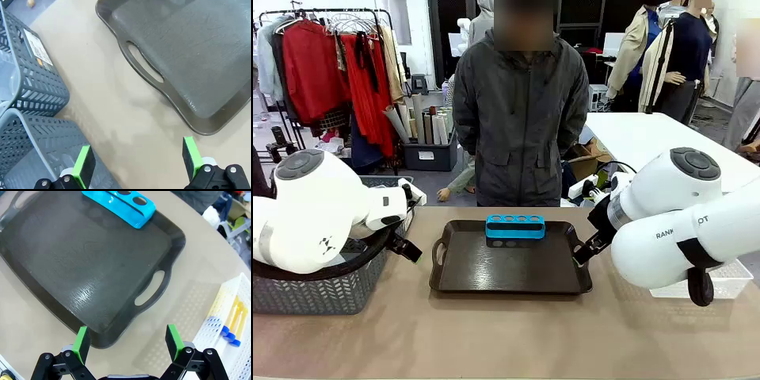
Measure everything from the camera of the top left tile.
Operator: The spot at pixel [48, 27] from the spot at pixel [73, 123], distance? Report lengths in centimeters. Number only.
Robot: 22.3
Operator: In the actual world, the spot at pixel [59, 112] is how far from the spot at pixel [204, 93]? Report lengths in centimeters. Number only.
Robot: 24.6
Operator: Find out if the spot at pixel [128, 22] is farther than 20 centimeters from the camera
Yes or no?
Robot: Yes.
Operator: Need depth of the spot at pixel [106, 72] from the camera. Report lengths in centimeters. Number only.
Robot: 26.6
